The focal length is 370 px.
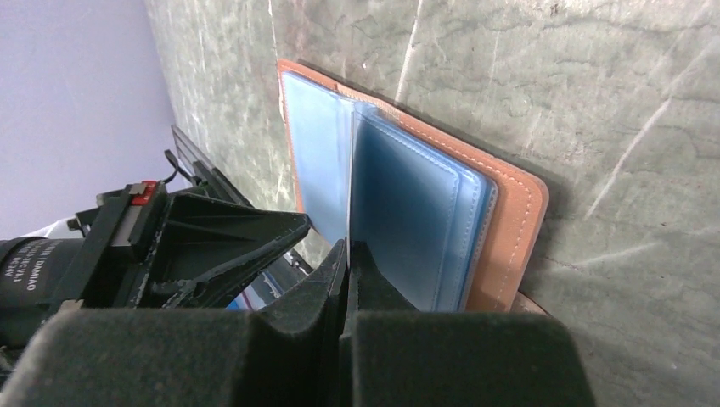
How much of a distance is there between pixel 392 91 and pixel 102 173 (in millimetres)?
704

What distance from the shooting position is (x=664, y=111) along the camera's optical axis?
73 mm

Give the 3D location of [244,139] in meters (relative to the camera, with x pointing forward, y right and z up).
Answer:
(0.325, -0.108, 0.055)

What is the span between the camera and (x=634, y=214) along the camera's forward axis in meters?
0.083

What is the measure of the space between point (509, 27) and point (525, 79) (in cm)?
1.4

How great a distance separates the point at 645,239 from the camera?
82mm

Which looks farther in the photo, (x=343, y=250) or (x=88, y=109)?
(x=88, y=109)

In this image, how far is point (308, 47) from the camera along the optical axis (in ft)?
0.609

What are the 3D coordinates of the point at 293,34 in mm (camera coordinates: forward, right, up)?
(194, -39, 89)

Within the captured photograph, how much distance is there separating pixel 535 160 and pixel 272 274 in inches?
12.54

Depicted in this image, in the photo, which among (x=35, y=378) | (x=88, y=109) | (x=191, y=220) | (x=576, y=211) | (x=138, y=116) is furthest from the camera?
(x=138, y=116)

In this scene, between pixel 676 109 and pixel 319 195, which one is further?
pixel 319 195

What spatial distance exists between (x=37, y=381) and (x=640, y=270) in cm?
10.6

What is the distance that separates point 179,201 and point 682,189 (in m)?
0.221

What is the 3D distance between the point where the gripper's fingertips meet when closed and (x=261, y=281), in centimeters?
28.0

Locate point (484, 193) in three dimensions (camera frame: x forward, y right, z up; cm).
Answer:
(10.0, 3.2, 0.2)

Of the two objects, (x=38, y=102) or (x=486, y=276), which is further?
(x=38, y=102)

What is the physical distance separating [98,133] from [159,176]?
12.3cm

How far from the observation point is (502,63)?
10.0cm

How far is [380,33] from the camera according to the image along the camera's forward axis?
0.137 m

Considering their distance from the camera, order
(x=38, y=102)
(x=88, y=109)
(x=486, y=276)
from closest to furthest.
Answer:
1. (x=486, y=276)
2. (x=38, y=102)
3. (x=88, y=109)

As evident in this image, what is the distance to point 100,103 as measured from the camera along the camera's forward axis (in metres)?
0.615

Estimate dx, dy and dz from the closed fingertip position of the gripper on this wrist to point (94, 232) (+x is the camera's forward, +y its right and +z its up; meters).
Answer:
(0.021, -0.122, 0.004)

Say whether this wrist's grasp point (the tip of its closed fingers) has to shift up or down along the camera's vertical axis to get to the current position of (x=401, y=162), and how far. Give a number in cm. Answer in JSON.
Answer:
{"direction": "up", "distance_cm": 3.2}

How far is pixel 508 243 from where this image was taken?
105 mm

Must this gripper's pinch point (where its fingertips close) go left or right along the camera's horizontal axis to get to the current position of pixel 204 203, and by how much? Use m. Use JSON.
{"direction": "left", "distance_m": 0.090}

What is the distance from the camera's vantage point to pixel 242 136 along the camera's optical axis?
1.081ft
